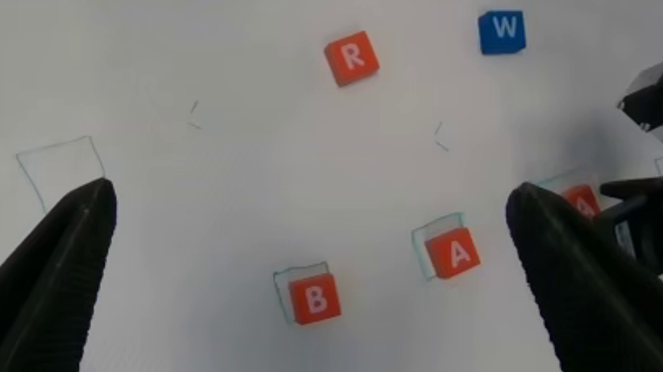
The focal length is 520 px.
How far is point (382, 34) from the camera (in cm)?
39.5
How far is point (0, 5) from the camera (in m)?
0.344
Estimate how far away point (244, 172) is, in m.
0.369
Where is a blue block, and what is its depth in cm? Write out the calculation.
Pixel: (500, 25)
Edges: (479, 33), (524, 33)
Apparent span = 524 - 479 = 45 px
True span: about 3.5 cm
Depth = focal length * true span / apparent span = 520 * 3.5 / 45 = 40.4 cm
